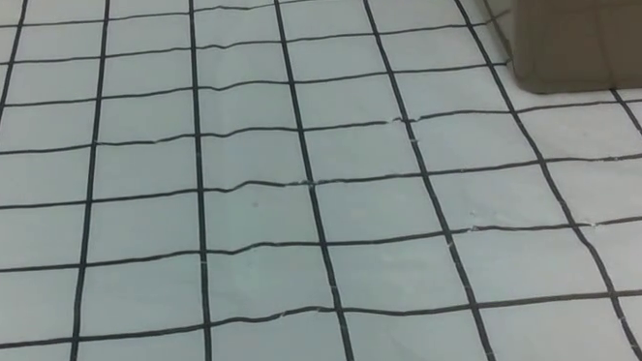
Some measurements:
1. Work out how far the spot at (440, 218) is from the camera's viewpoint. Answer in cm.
Around 36.0 centimeters
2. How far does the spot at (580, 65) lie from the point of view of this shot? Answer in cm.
Around 41.3 centimeters
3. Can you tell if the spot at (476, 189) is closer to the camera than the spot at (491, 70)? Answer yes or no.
Yes
